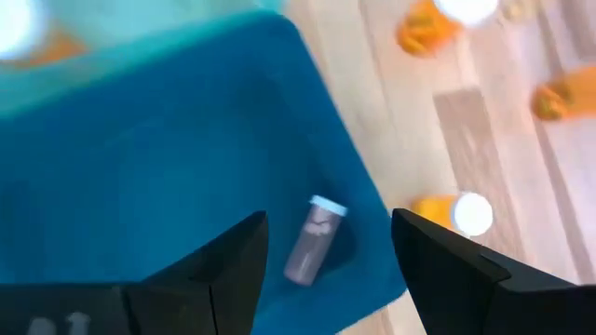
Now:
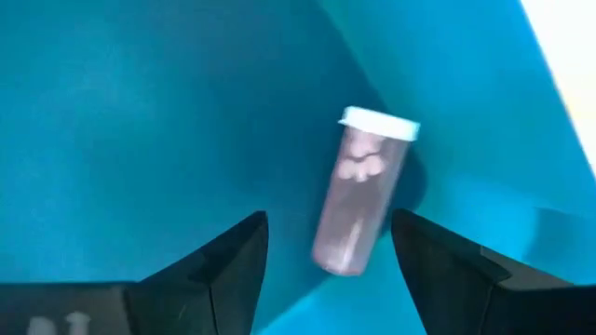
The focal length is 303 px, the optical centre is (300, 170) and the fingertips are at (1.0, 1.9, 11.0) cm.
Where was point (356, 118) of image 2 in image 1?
[317, 200]
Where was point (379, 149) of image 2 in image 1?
[328, 219]
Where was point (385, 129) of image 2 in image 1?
[331, 208]
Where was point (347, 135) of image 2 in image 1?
[313, 209]
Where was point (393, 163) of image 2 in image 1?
[332, 229]
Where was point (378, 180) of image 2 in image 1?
[326, 236]
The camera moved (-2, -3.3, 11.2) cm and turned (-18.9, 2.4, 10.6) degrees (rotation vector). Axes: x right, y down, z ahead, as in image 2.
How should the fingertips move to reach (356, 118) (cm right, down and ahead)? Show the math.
Match in image 1: (317, 200)
Lens distortion: small
Without the rotation = (317, 200) rotated by (18.9, -2.4, -10.6) degrees = (300, 97)
Shift in x = 300 - 356 = -56 px
Pixels from centre = 300 - 300 = 0 px
Depth = (focal length · move right - pixels from centre · move ahead) / shift = (303 · (-2) - 0 · 11.2) / (-56) = (-606 - 0) / (-56) = -606 / (-56) = 10.8 cm
Right of the camera = (x - centre x) · depth / focal length = (356 - 300) · 10.8 / 303 = 2.0 cm
Down from the camera = (y - centre y) · depth / focal length = (118 - 170) · 10.8 / 303 = -1.9 cm
From the fingertips = (right, down, depth) - fingertips = (2.0, -1.9, 10.8) - (1.0, 1.9, 11.0) = (1.0, -3.8, -0.2) cm
Between the fingers? no
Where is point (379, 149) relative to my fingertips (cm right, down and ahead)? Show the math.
Match in image 1: (328, 219)
Lens distortion: small
Without the rotation = (328, 219) rotated by (18.9, -2.4, -10.6) degrees = (315, 114)
Shift in x = 315 - 379 = -64 px
Pixels from centre = 315 - 300 = 15 px
Depth = (focal length · move right - pixels from centre · move ahead) / shift = (303 · (-2) - 15 · 11.2) / (-64) = (-606 - 168) / (-64) = -774 / (-64) = 12.1 cm
Right of the camera = (x - centre x) · depth / focal length = (379 - 300) · 12.1 / 303 = 3.2 cm
Down from the camera = (y - centre y) · depth / focal length = (149 - 170) · 12.1 / 303 = -0.8 cm
From the fingertips = (right, down, depth) - fingertips = (3.2, -0.8, 12.1) - (1.0, 1.9, 11.0) = (2.2, -2.7, 1.1) cm
Between the fingers? no
